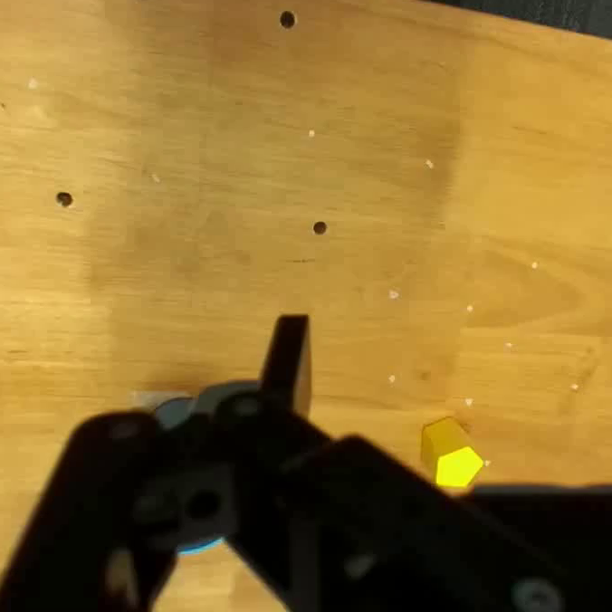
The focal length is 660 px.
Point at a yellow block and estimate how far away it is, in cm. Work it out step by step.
Pixel: (451, 459)
Endpoints: (426, 467), (469, 443)
Size in pixels = √((469 − 426)² + (467 − 443)²) = 49 px
True size ≈ 4.1 cm
Depth = focal length × true size / size in pixels = 660 × 4.1 / 49 = 55.2 cm
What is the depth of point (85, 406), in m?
0.472
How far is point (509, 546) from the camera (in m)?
0.074
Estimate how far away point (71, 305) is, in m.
0.440
